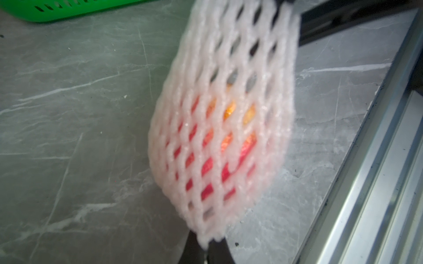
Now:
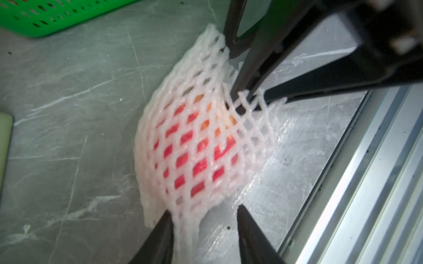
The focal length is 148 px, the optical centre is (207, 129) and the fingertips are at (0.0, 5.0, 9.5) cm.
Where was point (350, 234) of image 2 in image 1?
[360, 252]
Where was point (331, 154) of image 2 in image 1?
[339, 168]
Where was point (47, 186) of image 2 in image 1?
[26, 190]
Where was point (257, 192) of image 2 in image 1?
[267, 205]
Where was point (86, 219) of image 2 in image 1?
[71, 231]
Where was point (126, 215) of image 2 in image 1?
[121, 227]
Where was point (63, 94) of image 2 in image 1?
[59, 85]
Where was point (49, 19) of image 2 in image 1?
[54, 4]
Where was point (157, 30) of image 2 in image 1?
[169, 31]
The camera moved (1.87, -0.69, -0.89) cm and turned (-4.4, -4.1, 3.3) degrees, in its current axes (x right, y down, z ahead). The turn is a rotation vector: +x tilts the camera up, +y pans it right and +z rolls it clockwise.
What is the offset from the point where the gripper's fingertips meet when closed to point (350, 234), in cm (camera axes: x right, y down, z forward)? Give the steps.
In image 1: (360, 252)
Lens distortion: small
Without the rotation = (360, 252) rotated by (4.4, 4.1, -3.3) degrees = (380, 233)
Shift in x = 380 - 350 = 30 px
Pixels from centre = 380 - 207 = 173 px
Depth = (focal length · move right - pixels from centre · move ahead) / shift = (148 · 1.87 - 173 · (-0.89)) / 30 = (276.76 - (-153.97)) / 30 = 430.73 / 30 = 14.4 cm
Right of the camera ≈ 14.0 cm
Down from the camera ≈ 9.6 cm
From the fingertips = (right, down, depth) - fingertips = (14.0, 9.6, 14.4) - (0.0, 5.0, 9.5) = (14.0, 4.6, 4.9) cm
Is that point where the fingertips would close? no
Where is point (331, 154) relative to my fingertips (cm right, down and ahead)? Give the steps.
In image 1: (339, 168)
Lens distortion: small
Without the rotation = (339, 168) rotated by (4.4, 4.1, -3.3) degrees = (359, 150)
Shift in x = 359 - 331 = 28 px
Pixels from centre = 359 - 207 = 152 px
Depth = (focal length · move right - pixels from centre · move ahead) / shift = (148 · 1.87 - 152 · (-0.89)) / 28 = (276.76 - (-135.28)) / 28 = 412.04 / 28 = 14.7 cm
Right of the camera = (x - centre x) · depth / focal length = (331 - 207) · 14.7 / 148 = 12.3 cm
Down from the camera = (y - centre y) · depth / focal length = (154 - 129) · 14.7 / 148 = 2.5 cm
From the fingertips = (right, down, depth) - fingertips = (12.3, 2.5, 14.7) - (0.0, 5.0, 9.5) = (12.3, -2.5, 5.2) cm
Is that point where the fingertips would close? no
